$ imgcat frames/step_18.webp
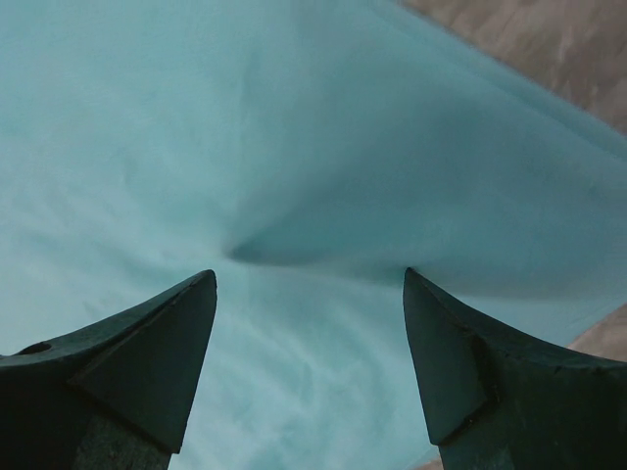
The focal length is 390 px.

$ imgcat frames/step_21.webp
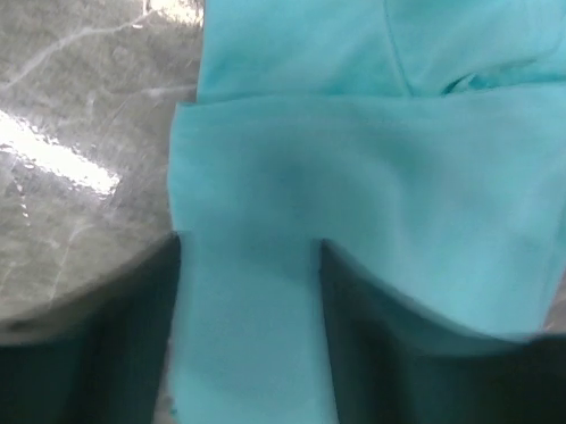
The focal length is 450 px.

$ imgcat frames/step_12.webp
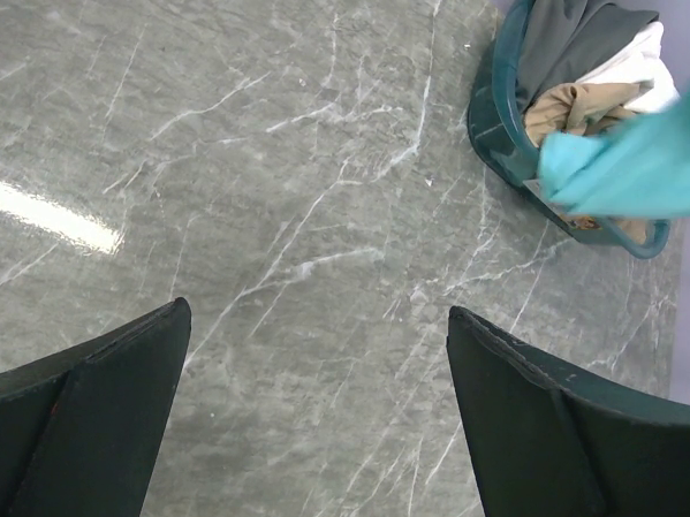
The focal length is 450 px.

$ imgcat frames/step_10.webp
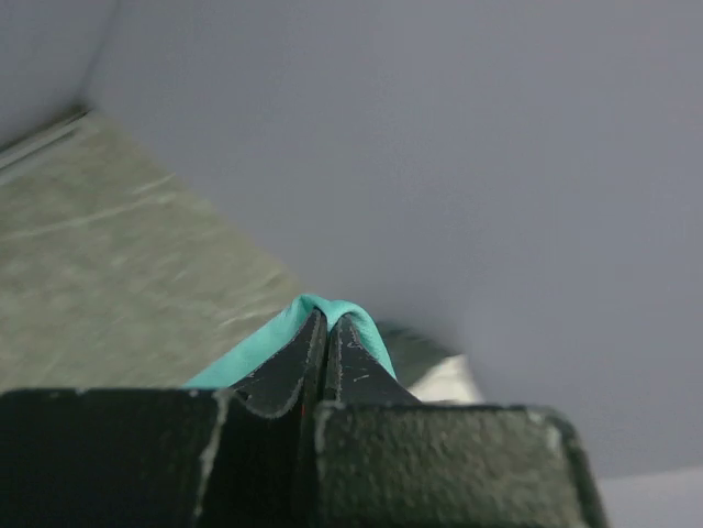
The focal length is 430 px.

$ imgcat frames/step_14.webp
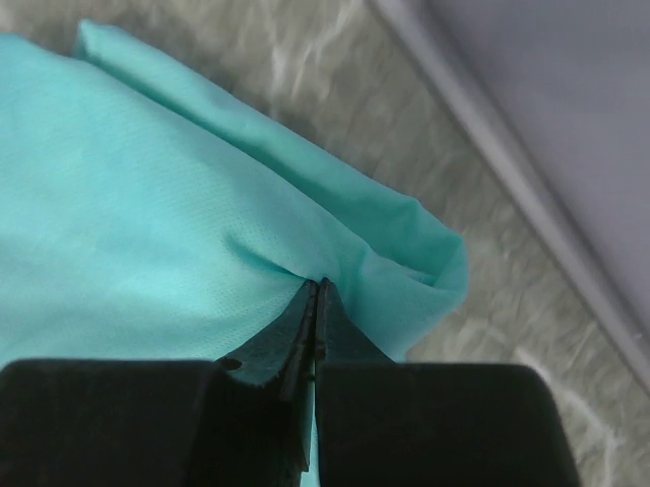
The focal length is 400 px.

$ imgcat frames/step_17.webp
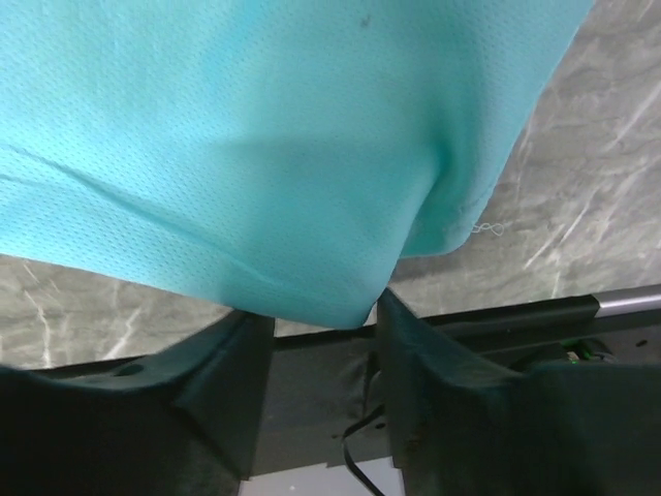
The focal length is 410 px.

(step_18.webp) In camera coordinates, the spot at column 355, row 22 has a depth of 4.7 in.
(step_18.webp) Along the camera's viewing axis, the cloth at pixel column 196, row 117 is 5.6 in out.
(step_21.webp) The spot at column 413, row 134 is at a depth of 8.3 in.
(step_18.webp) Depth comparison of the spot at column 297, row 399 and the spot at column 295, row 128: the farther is the spot at column 297, row 399.
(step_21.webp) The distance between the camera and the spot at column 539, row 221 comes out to 10.2 in.
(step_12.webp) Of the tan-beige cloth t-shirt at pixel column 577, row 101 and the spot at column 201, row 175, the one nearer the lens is the spot at column 201, row 175.
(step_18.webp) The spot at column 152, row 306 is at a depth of 4.1 in.
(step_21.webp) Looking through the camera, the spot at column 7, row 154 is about 7.5 in away.
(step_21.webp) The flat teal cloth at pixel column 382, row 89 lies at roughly 8.0 in from the camera.
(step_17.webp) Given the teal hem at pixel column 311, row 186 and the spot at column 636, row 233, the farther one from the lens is the spot at column 636, row 233.
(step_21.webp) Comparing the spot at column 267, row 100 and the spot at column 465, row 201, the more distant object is the spot at column 465, row 201.
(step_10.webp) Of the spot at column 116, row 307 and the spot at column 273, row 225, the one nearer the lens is the spot at column 116, row 307.
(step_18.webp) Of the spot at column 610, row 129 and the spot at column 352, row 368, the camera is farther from the spot at column 352, row 368.
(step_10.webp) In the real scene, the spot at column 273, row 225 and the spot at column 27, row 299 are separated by 13.6 in, point to point.
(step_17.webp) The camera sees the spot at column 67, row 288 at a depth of 5.1 in.
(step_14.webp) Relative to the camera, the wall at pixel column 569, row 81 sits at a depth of 6.1 in.
